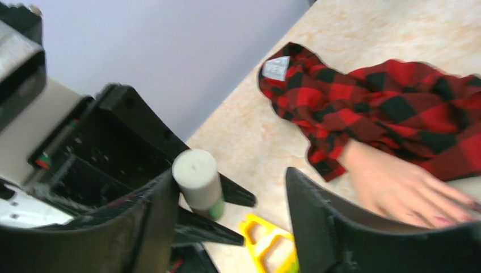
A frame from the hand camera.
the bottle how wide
0.8 in.
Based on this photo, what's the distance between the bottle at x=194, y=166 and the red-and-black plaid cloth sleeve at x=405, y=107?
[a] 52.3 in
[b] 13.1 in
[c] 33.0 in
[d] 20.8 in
[b] 13.1 in
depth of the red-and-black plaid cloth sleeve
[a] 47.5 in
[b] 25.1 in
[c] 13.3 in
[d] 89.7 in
[c] 13.3 in
